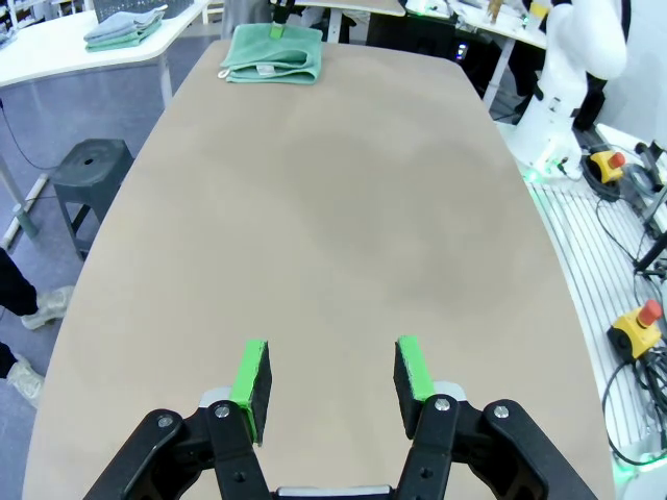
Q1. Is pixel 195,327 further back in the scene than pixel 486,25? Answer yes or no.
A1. no

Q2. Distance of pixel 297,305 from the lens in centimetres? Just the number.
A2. 37.6

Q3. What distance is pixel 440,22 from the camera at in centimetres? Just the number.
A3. 150.3

